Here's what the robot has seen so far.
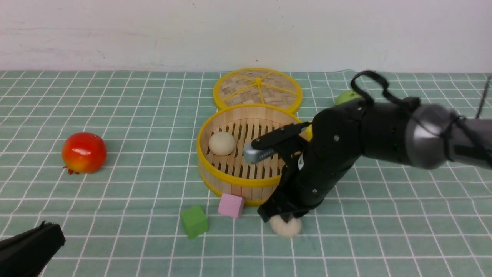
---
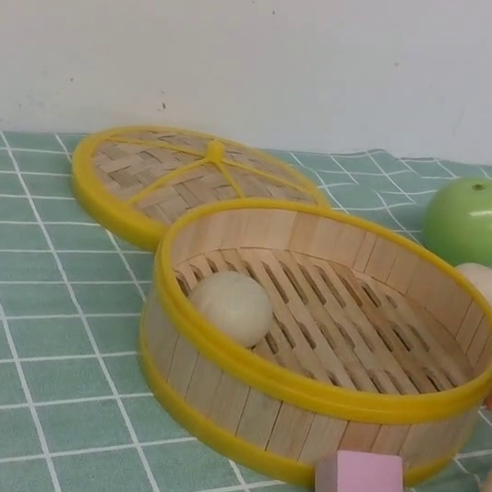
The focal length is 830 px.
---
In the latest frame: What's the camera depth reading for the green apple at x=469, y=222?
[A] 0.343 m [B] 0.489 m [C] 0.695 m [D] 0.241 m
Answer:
C
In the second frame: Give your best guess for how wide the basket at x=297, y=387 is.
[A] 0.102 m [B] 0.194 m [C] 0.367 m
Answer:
B
